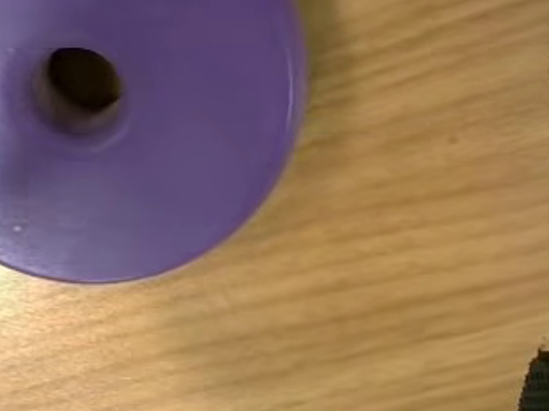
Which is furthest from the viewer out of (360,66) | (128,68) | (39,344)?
(39,344)

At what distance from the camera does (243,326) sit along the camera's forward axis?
0.16 m

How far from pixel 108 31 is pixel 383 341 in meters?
0.10

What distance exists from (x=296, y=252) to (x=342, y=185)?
0.060ft

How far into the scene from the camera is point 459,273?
0.16 metres

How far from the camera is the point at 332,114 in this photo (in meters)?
0.14

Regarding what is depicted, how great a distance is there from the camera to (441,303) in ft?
0.53

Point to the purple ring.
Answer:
(183, 64)

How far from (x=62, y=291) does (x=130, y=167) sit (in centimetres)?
4.8

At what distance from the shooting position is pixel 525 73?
0.455ft

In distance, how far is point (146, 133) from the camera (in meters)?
0.12

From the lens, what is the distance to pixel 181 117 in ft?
0.38

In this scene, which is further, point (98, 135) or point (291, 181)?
point (291, 181)

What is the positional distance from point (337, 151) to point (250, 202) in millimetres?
27

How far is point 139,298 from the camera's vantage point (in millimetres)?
154

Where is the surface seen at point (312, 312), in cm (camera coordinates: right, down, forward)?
(0.8, 2.4, 15.9)

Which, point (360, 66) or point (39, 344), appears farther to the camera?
point (39, 344)

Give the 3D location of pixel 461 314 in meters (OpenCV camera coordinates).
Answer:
(0.041, 0.024, 0.162)
